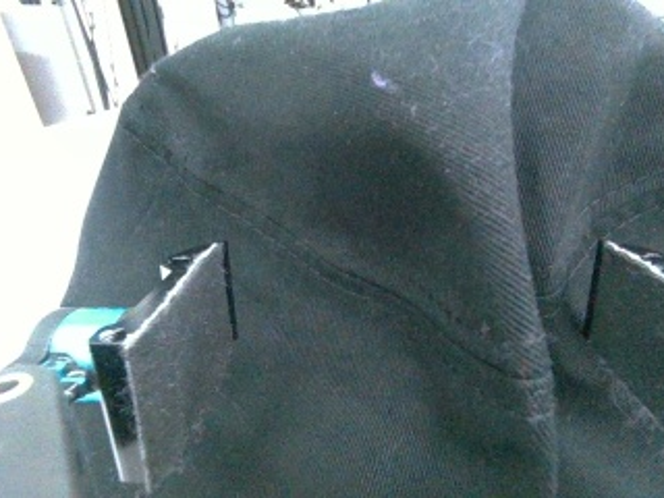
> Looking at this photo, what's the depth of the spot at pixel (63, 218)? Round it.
It's roughly 36 centimetres from the lens.
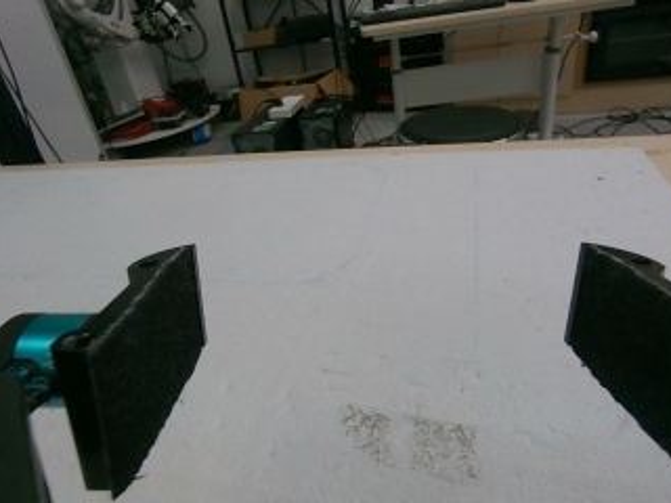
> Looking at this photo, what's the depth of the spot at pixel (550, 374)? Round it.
It's roughly 18 centimetres from the lens.
